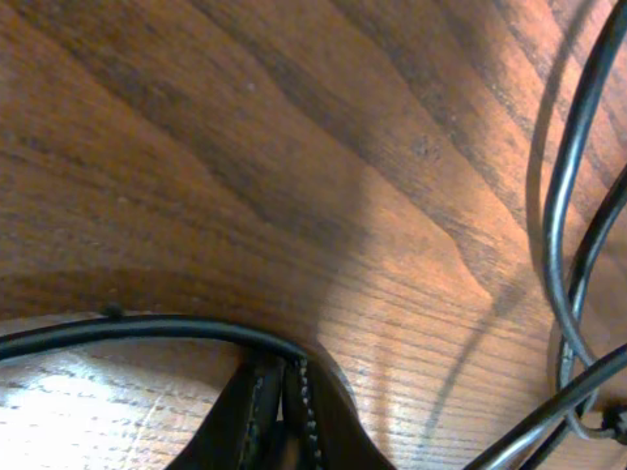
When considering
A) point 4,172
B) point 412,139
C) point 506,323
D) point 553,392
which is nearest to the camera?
point 4,172

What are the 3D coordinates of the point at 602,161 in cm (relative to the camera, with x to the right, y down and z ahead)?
(7.9, -2.0, 12.3)

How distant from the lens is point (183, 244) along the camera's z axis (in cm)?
7.4

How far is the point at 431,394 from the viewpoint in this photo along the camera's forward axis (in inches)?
5.26

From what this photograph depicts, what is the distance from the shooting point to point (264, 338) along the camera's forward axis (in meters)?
0.089

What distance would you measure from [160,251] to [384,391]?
0.260ft

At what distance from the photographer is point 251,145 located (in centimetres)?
7.2

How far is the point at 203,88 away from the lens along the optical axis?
0.213 ft

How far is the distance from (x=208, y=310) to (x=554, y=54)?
0.304 feet

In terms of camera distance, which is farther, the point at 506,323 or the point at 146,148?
the point at 506,323

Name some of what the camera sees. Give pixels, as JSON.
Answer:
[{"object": "black cable", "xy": [54, 342]}]

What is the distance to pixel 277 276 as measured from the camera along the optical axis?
0.284 feet

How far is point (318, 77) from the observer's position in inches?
2.88

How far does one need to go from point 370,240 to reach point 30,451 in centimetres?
8.0

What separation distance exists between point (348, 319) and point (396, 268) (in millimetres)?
17

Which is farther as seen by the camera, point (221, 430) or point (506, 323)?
point (506, 323)

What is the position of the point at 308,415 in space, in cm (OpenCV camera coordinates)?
(-0.1, 3.0, 7.1)

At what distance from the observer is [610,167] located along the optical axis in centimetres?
12.6
